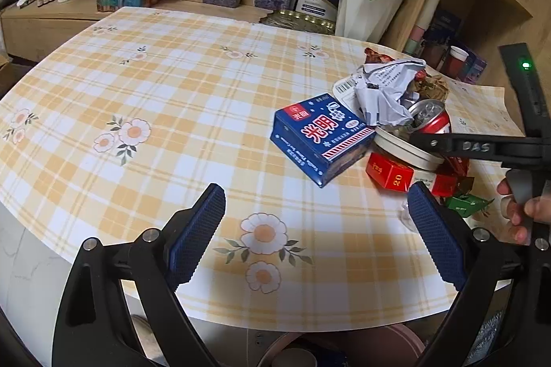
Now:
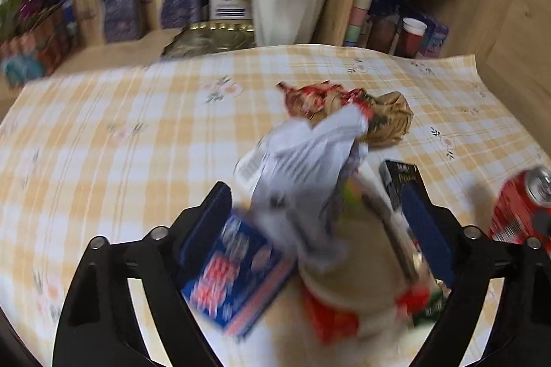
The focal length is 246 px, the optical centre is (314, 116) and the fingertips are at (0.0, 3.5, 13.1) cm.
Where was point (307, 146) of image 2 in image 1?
[392, 66]
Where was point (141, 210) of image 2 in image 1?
[252, 96]
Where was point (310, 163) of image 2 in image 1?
[393, 74]
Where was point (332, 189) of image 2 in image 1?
[402, 92]
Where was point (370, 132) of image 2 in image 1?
[422, 88]
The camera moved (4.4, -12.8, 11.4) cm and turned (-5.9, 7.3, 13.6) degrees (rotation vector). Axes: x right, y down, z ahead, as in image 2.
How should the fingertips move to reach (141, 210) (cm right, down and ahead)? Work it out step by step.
In image 1: (252, 96)
Lens distortion: too large to triangulate
Estimated depth ≈ 18.8 cm
Right of the camera ≈ -17.4 cm
Down from the camera ≈ 9.5 cm
Offset = (right, down, depth) - fingertips = (-17.4, 9.5, 18.8) - (0.0, 3.5, 13.1) = (-17.4, 6.0, 5.7) cm
Would closing now pinch that exact spot? no
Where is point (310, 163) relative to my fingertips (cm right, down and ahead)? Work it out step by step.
In image 1: (393, 74)
Lens distortion: small
Without the rotation = (393, 74) rotated by (5.9, -7.3, -13.6) degrees = (347, 35)
Disparity in y = 35 - 163 = -128 px
Pixels from centre = 35 - 116 = -81 px
Depth = (focal length · move down - pixels from centre · move ahead) / disparity = (246 · (-12.8) - (-81) · 11.4) / (-128) = (-3148.8 - (-923.4)) / (-128) = -2225.4 / (-128) = 17.4 cm
Right of the camera = (x - centre x) · depth / focal length = (310 - 314) · 17.4 / 246 = -0.3 cm
Down from the camera = (y - centre y) · depth / focal length = (163 - 116) · 17.4 / 246 = 3.3 cm
Offset = (right, down, depth) - fingertips = (-0.3, 3.3, 17.4) - (0.0, 3.5, 13.1) = (-0.3, -0.2, 4.3) cm
Would closing now pinch that exact spot? no
